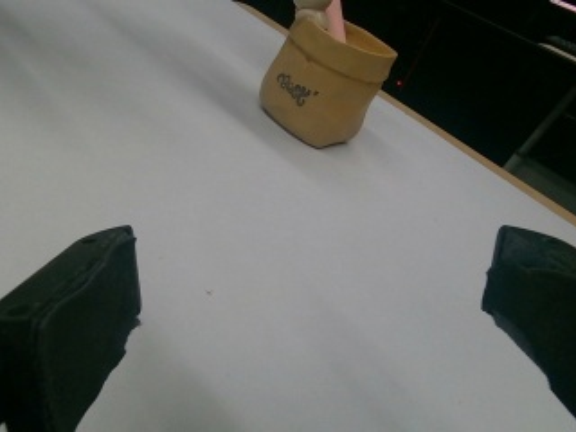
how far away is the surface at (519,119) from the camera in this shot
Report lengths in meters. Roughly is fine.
1.47
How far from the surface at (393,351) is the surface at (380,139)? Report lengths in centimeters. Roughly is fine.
23
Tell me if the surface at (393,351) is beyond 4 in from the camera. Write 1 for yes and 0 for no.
1
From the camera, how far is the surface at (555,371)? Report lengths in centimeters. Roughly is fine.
7
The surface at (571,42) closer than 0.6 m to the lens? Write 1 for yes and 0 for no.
0
